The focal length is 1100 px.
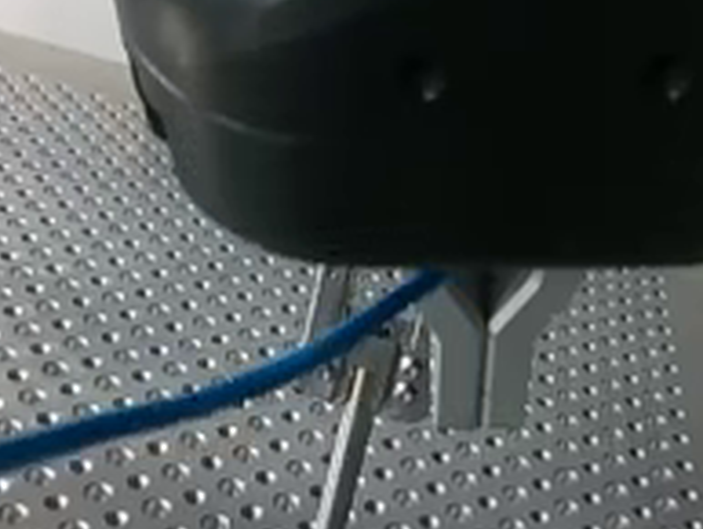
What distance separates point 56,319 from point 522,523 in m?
0.204

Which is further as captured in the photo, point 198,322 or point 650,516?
point 198,322

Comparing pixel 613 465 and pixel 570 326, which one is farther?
pixel 570 326

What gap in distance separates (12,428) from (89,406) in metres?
0.030

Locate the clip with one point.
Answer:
(369, 359)

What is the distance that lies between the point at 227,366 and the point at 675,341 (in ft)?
0.770

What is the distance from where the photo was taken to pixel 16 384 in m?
0.409

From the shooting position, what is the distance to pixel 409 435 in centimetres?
43.0

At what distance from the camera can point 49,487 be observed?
0.364m

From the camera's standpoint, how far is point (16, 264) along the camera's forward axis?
48.3 centimetres

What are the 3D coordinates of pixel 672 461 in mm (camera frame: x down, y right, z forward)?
(81, 133, 449)

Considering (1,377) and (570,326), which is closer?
(1,377)

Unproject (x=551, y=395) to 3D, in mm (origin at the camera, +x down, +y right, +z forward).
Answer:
(57, 87, 476)

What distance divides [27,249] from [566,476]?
0.254 metres

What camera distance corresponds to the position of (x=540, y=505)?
0.406 m

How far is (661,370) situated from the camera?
1.700ft

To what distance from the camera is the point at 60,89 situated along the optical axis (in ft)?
2.199

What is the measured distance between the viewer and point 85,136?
618mm
